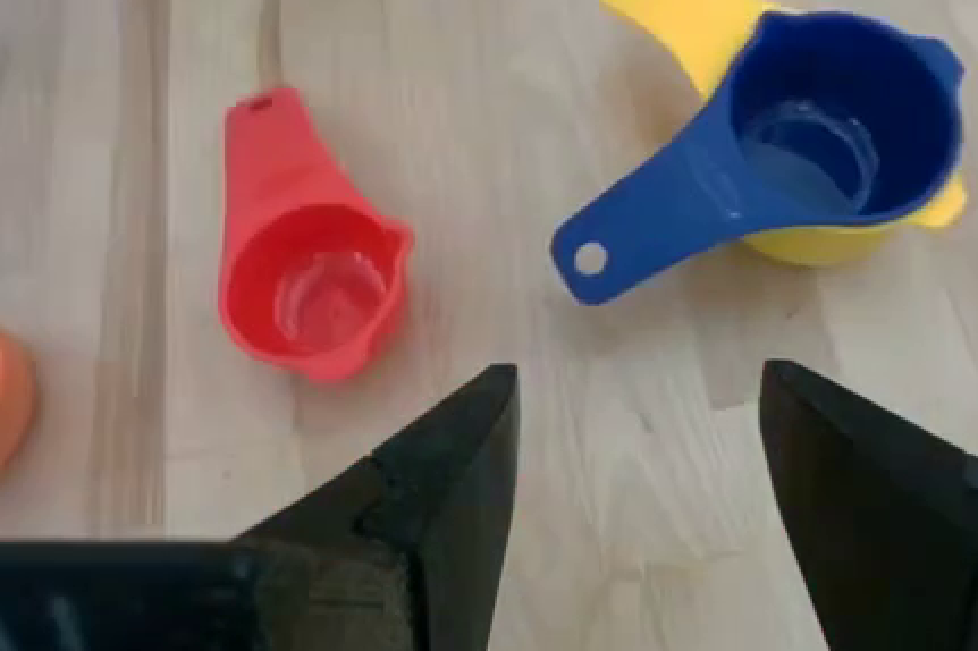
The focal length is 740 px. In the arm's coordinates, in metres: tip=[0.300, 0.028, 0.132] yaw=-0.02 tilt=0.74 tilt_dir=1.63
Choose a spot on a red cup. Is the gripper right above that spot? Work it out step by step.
Red cup: at (309, 284)
Where the gripper would land: (628, 484)
Error right in the image ≈ -0.108 m
Error up in the image ≈ 0.065 m
Image right, in the arm's axes = (cos(yaw), sin(yaw)) = (cos(-0.02), sin(-0.02)) = (1.000, -0.020)
Image up, in the arm's axes = (-sin(yaw), cos(yaw)) = (0.020, 1.000)
Move = error right × image right + error up × image up = -0.108 × (1.000, -0.020) + 0.065 × (0.020, 1.000) = (-0.107, 0.067) m
Target = tip + move = (0.300, 0.028) + (-0.107, 0.067) = (0.193, 0.095) m
Length of the move = √((-0.107)² + 0.067²) = 0.126 m
Lined up (within 0.02 m)? 0.126 ≥ 0.02, so no
